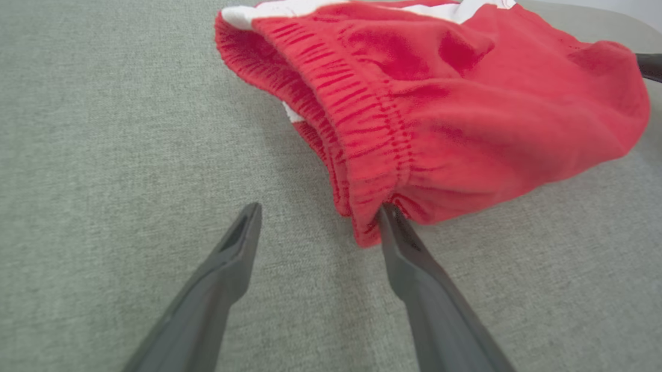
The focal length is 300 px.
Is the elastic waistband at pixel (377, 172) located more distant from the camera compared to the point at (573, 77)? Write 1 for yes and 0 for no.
0
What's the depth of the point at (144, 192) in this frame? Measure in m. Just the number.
0.110
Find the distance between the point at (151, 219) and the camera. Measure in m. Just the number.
0.106
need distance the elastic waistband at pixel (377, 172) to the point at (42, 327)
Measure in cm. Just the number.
11.5
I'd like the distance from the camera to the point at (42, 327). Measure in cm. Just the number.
8.3
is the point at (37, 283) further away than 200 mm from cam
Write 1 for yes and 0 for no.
0
